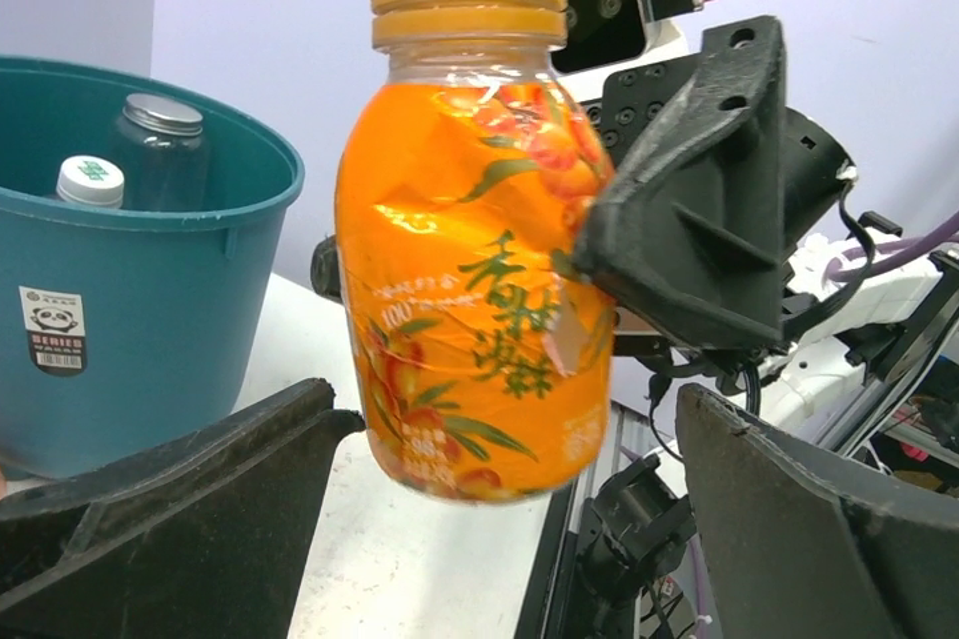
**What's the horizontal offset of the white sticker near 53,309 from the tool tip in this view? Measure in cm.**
left 27.7

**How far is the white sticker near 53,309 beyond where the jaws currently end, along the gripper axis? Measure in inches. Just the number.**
5.4

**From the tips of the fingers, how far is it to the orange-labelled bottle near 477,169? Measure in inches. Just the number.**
2.5

